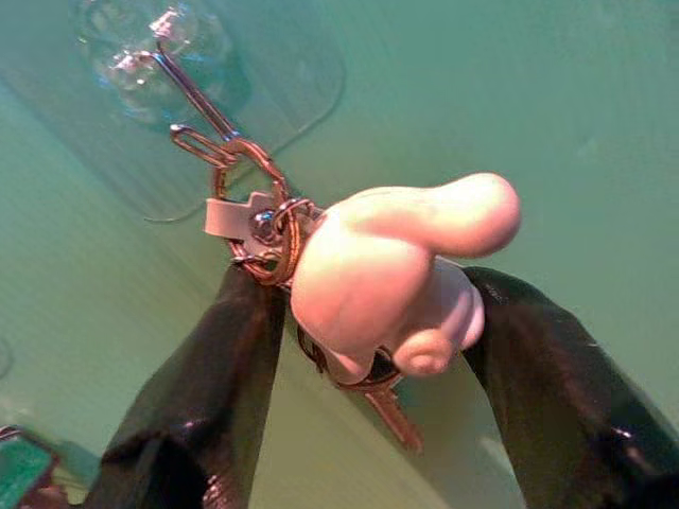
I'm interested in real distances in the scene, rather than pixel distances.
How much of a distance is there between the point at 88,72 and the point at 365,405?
10.1 centimetres

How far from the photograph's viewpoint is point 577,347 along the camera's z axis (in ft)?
0.222

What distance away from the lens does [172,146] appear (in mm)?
88

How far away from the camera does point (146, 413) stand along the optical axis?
0.202 feet

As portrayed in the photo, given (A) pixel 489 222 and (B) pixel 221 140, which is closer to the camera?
(A) pixel 489 222

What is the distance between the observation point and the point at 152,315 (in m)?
0.106

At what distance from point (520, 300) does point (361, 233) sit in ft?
0.106

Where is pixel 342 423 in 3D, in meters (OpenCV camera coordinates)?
(0.000, 0.047, 0.120)

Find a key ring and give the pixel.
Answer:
(265, 227)

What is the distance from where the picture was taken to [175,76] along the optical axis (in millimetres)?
83

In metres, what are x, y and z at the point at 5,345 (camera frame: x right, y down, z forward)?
(-0.082, 0.022, 0.105)

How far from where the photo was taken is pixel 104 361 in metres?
0.111

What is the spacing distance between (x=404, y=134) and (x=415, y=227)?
0.105 ft

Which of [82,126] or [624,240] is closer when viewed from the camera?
[82,126]

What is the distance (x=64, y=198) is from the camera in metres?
0.091

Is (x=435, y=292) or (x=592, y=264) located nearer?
(x=435, y=292)

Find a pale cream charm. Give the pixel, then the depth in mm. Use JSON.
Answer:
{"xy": [403, 266], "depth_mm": 73}

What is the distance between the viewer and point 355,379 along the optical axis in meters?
0.089

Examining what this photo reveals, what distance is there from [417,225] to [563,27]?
60 millimetres
